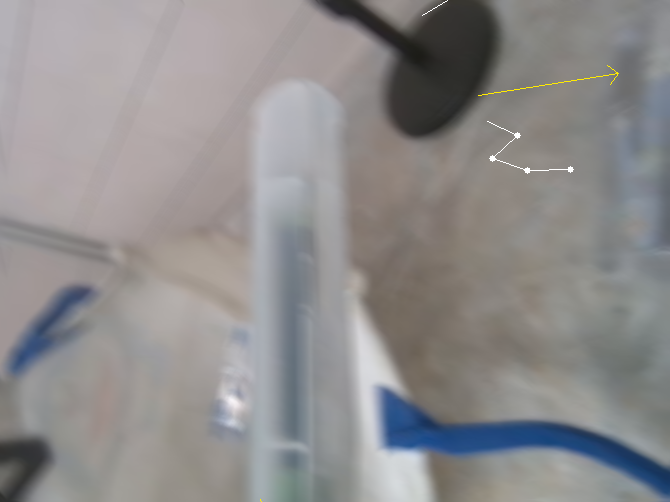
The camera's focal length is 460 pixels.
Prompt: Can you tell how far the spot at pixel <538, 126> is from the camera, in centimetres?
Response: 33.9

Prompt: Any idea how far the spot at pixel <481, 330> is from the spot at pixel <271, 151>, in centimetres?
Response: 27.7

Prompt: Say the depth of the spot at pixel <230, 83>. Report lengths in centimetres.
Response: 56.3

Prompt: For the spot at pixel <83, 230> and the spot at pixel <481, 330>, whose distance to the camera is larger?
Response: spot at pixel <83, 230>

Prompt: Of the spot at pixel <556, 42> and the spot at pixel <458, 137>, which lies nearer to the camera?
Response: spot at pixel <556, 42>

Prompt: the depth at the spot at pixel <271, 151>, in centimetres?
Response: 9.6

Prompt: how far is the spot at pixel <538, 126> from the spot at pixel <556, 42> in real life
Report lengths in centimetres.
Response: 5.7

